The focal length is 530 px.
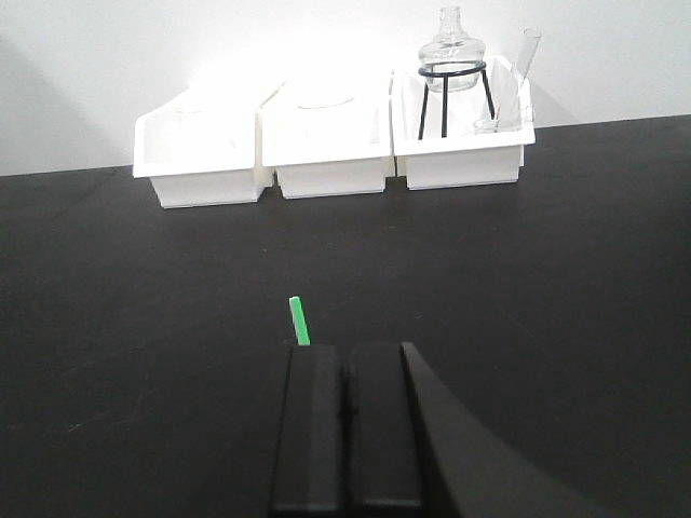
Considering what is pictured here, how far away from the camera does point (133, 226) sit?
0.647m

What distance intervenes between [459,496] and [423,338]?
32.8 cm

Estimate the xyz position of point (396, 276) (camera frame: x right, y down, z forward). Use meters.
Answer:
(0.047, 0.031, 0.474)

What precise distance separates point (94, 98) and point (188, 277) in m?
0.487

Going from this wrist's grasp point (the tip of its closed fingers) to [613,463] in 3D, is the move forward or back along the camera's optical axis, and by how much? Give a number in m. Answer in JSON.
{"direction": "forward", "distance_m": 0.166}

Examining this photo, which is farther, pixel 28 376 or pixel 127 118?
pixel 127 118

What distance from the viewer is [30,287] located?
53.6cm

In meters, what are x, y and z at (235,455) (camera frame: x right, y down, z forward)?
(-0.016, 0.032, 0.079)

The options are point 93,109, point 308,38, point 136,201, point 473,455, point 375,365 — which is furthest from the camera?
point 93,109

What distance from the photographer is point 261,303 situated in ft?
1.505

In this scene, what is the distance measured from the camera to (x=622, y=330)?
1.243ft

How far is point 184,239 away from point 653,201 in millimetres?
498

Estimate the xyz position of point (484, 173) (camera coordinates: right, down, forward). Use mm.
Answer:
(162, -80, 620)

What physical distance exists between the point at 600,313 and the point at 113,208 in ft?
1.941

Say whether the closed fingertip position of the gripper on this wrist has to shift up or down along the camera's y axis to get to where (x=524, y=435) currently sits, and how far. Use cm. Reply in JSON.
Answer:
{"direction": "down", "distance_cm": 8.1}

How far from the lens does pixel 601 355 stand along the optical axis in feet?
1.179

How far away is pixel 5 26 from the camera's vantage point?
80.9cm

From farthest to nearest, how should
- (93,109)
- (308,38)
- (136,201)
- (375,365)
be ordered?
(93,109) > (308,38) > (136,201) > (375,365)

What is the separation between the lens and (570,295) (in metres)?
0.422

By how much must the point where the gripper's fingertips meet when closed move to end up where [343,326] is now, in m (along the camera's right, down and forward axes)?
(-0.001, 0.037, 0.297)

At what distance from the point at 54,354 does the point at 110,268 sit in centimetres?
14.0

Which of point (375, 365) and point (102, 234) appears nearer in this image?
point (375, 365)

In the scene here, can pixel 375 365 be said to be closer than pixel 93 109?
Yes

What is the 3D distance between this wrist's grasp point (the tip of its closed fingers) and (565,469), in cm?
22.3

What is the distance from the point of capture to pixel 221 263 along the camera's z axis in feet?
1.748

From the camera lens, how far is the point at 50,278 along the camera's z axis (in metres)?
0.548

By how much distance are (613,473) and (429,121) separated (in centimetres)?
46.0
